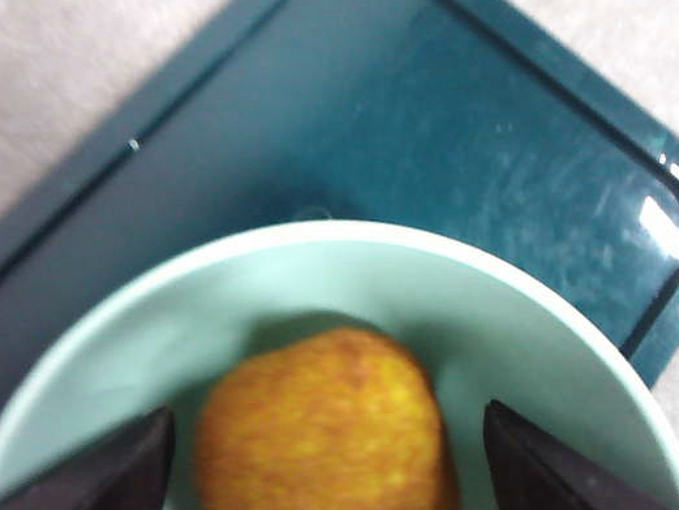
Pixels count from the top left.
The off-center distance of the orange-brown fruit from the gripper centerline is 0.3 cm left.
